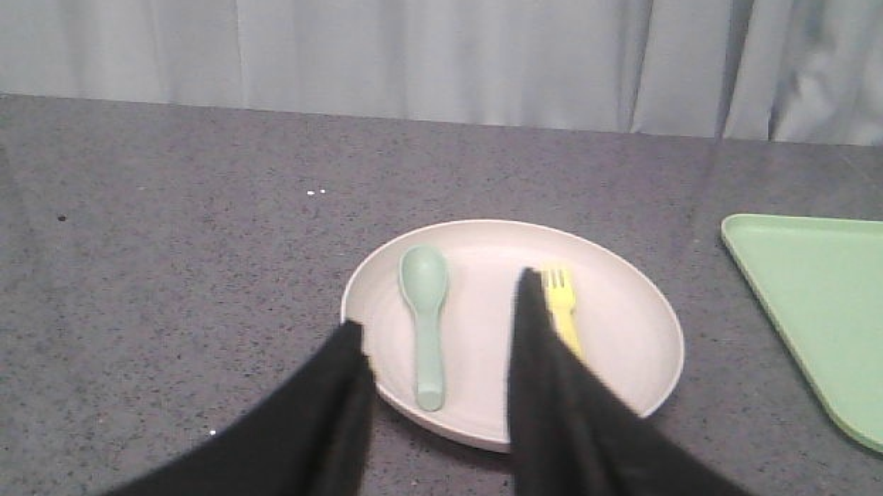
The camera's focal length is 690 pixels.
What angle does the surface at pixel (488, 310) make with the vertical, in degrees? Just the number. 85
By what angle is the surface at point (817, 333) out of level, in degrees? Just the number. 1
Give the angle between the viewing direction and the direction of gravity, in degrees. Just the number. 56
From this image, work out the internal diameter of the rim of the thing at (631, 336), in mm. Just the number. 205
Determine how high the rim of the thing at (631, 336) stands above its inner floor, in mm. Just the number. 30
